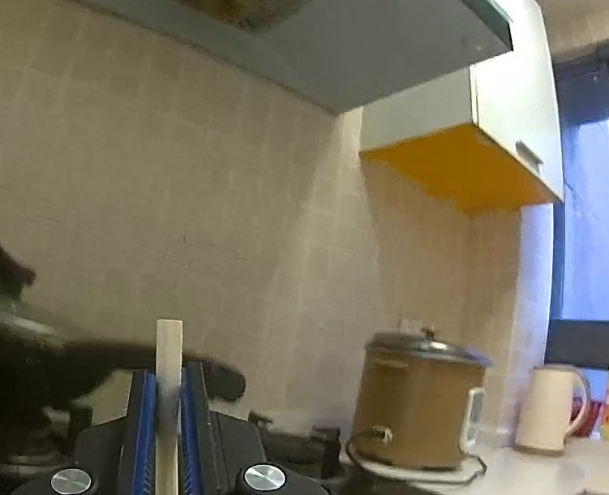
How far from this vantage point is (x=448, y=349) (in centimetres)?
90.0

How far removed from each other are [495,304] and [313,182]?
0.701m

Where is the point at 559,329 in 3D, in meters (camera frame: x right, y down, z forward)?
(0.889, 0.261, 1.528)

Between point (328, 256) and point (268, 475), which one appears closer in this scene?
point (268, 475)

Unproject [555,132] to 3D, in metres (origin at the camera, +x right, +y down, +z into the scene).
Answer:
(0.762, -0.329, 1.323)

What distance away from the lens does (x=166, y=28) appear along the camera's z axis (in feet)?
2.972

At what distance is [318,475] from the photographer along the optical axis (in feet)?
2.118

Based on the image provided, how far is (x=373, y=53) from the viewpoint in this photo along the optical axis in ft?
3.152

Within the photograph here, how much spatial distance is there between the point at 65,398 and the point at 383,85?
2.960 feet

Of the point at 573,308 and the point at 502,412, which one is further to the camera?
the point at 573,308

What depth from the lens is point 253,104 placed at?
1.051 meters

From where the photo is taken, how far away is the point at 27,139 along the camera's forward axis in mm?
741

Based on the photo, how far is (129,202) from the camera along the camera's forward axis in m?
0.856

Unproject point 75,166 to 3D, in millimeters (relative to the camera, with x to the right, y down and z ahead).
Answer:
(-392, -145, 795)

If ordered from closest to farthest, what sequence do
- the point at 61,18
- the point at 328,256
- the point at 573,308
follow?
1. the point at 61,18
2. the point at 328,256
3. the point at 573,308

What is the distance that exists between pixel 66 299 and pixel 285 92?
2.192 ft

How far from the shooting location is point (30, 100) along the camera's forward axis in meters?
0.745

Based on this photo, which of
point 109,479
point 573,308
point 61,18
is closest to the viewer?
point 109,479

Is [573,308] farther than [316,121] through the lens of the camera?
Yes

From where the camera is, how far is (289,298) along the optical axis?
1076mm

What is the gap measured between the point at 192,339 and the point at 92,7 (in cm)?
68.0

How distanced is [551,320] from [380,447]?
1.014 metres

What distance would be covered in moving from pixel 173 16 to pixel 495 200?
3.316ft
